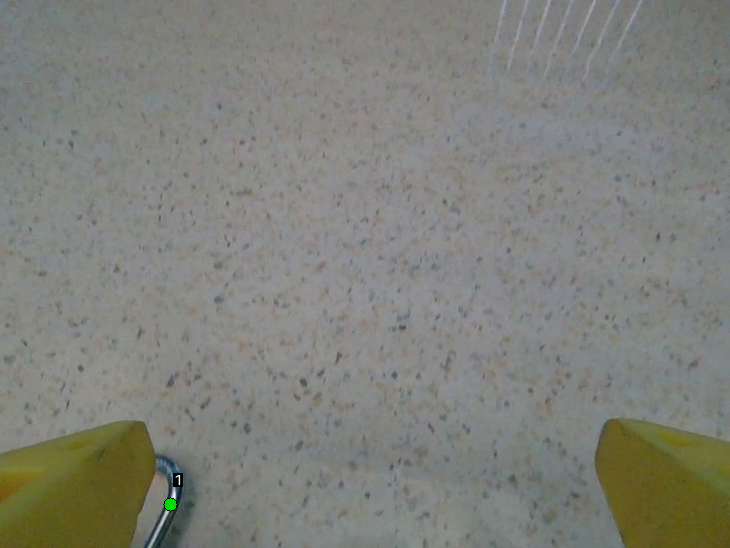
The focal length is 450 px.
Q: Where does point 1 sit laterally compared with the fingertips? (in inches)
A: 2.4 inches left or so.
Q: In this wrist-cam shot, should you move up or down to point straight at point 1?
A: Move the hand down.
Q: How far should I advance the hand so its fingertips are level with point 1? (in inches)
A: 0.9 inches.
